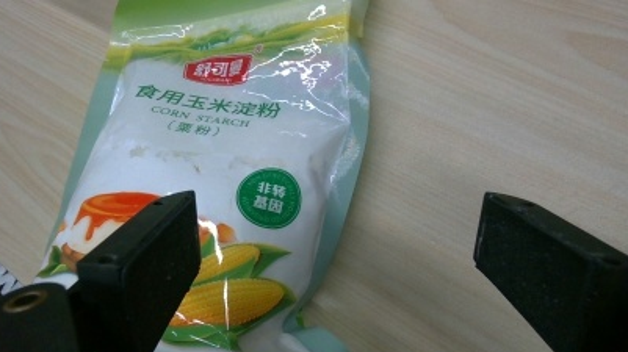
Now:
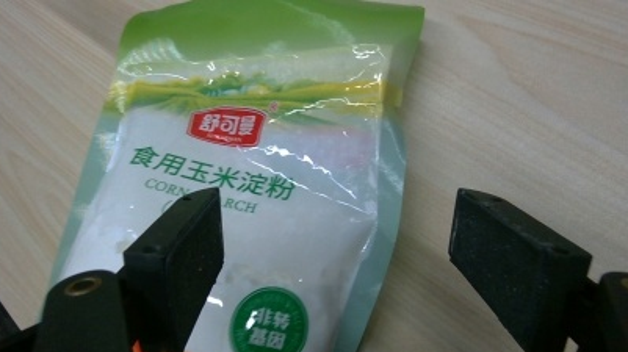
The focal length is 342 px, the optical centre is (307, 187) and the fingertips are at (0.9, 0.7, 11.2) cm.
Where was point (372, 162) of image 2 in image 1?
[342, 83]
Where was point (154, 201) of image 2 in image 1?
[160, 120]
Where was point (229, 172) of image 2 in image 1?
[223, 102]
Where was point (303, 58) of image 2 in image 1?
[281, 8]
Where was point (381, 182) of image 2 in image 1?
[350, 98]
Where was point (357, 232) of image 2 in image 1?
[336, 132]
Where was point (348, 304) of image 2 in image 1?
[332, 188]
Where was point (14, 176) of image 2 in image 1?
[8, 143]
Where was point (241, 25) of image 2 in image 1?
out of view
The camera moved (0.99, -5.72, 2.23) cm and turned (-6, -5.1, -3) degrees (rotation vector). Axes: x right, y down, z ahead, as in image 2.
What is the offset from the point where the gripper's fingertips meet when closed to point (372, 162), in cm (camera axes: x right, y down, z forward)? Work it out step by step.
In image 1: (342, 83)
Lens distortion: small
Corrected for the turn = (342, 83) rotated by (6, 5.1, 3) degrees = (382, 44)
Parallax in y = 44 - 162 = -118 px
Pixels from centre = 44 - 187 = -143 px
Depth = (focal length * move down - pixels from centre * move ahead) / parallax = (342 * (-5.72) - (-143) * 2.23) / (-118) = (-1956.24 - (-318.89)) / (-118) = -1637.35 / (-118) = 13.9 cm
Right of the camera = (x - centre x) * depth / focal length = (372 - 307) * 13.9 / 342 = 2.6 cm
Down from the camera = (y - centre y) * depth / focal length = (162 - 187) * 13.9 / 342 = -1.0 cm
Offset = (right, down, depth) - fingertips = (2.6, -1.0, 13.9) - (0.9, 0.7, 11.2) = (1.7, -1.7, 2.7) cm
Would closing now pinch that exact spot? no
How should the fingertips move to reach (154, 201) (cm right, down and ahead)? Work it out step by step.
In image 1: (160, 120)
Lens distortion: small
Corrected for the turn = (160, 120) rotated by (6, 5.1, 3) degrees = (196, 78)
Parallax in y = 78 - 201 = -123 px
Pixels from centre = 78 - 187 = -109 px
Depth = (focal length * move down - pixels from centre * move ahead) / parallax = (342 * (-5.72) - (-109) * 2.23) / (-123) = (-1956.24 - (-243.07)) / (-123) = -1713.17 / (-123) = 13.9 cm
Right of the camera = (x - centre x) * depth / focal length = (154 - 307) * 13.9 / 342 = -6.2 cm
Down from the camera = (y - centre y) * depth / focal length = (201 - 187) * 13.9 / 342 = 0.6 cm
Offset = (right, down, depth) - fingertips = (-6.2, 0.6, 13.9) - (0.9, 0.7, 11.2) = (-7.1, -0.1, 2.7) cm
Would closing now pinch that exact spot? no
